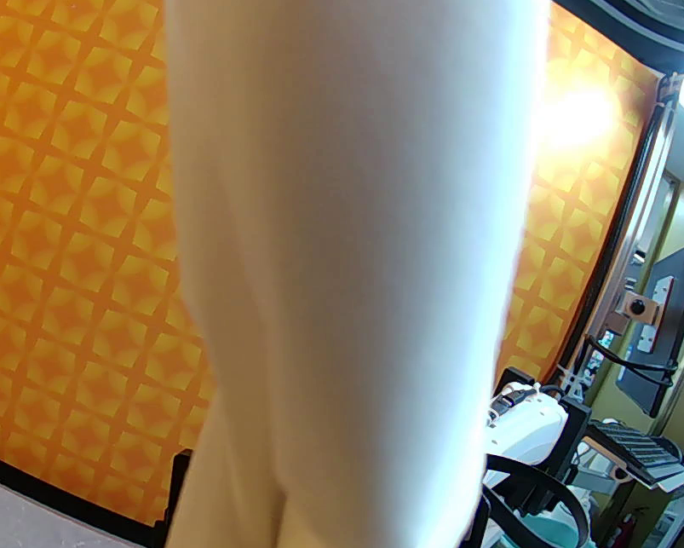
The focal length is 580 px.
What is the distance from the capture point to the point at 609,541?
109.71 inches

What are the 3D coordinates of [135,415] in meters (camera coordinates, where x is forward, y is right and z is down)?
(0.699, -0.265, 0.186)

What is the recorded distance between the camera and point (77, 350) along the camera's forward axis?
674 mm

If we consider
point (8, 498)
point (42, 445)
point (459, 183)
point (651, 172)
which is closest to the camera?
point (459, 183)

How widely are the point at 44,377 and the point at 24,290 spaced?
0.395 ft

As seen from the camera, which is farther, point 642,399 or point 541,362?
point 541,362

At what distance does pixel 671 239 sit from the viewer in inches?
129.23

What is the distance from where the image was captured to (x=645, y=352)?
2.385 feet

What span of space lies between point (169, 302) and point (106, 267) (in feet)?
0.30

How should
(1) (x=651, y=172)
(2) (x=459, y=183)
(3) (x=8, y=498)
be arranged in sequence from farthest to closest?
(1) (x=651, y=172) → (3) (x=8, y=498) → (2) (x=459, y=183)

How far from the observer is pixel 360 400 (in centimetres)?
4.4

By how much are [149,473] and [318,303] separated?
76.6 centimetres

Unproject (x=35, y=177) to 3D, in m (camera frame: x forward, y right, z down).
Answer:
(0.632, -0.379, -0.121)

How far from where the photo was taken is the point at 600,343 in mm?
756

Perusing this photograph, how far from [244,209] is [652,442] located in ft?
3.23

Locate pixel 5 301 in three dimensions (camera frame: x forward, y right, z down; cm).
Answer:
(64.8, -43.2, 3.7)

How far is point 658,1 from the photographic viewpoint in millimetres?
1821

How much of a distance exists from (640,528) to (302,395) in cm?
353.1

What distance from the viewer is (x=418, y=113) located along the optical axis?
38mm

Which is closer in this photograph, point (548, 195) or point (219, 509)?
point (219, 509)

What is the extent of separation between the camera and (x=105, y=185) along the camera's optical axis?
65.1 cm

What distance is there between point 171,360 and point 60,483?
0.848 ft

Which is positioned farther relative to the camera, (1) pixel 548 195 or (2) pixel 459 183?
(1) pixel 548 195
